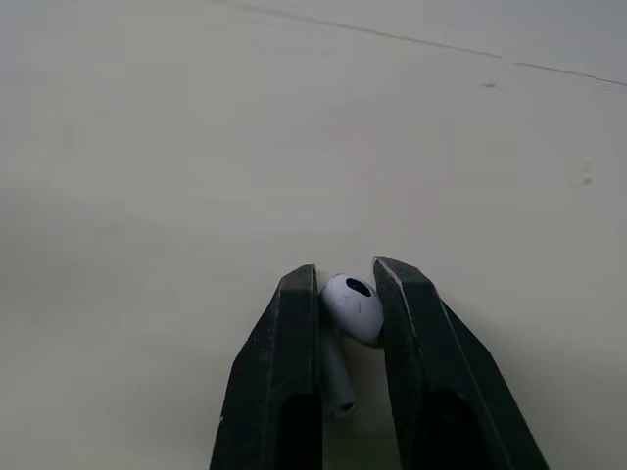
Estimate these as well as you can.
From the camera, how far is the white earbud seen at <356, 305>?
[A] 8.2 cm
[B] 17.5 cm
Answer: [A] 8.2 cm
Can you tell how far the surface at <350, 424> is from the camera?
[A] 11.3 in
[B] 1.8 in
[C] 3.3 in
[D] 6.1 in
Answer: [C] 3.3 in
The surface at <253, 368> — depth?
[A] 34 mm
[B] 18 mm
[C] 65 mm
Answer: [C] 65 mm
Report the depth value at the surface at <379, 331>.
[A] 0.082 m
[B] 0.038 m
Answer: [A] 0.082 m
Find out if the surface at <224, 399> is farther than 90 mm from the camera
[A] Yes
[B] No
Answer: [B] No
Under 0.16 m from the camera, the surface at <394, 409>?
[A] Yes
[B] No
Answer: [A] Yes
